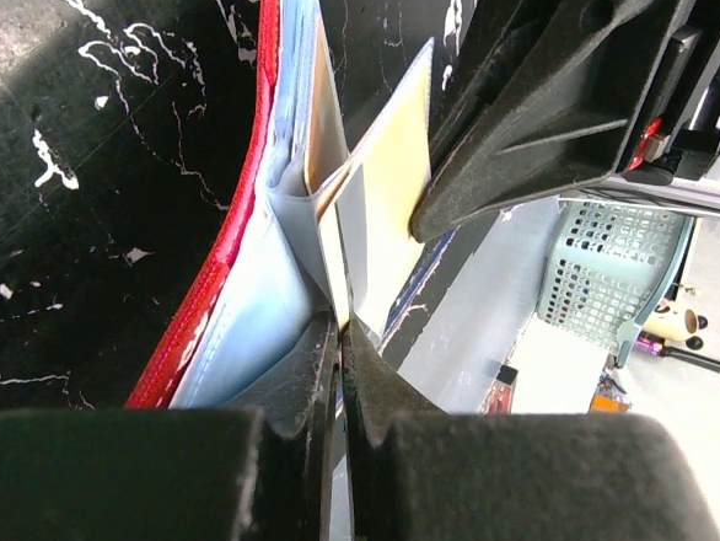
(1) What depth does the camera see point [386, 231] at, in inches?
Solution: Approximately 5.8 in.
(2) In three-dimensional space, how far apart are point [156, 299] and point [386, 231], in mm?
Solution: Approximately 74 mm.
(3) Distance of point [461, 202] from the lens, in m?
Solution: Approximately 0.161 m.
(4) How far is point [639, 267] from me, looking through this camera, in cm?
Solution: Approximately 71.0 cm.
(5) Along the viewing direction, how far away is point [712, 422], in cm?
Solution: Approximately 232.2 cm.
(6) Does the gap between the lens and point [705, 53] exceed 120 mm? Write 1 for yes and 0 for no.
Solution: 1
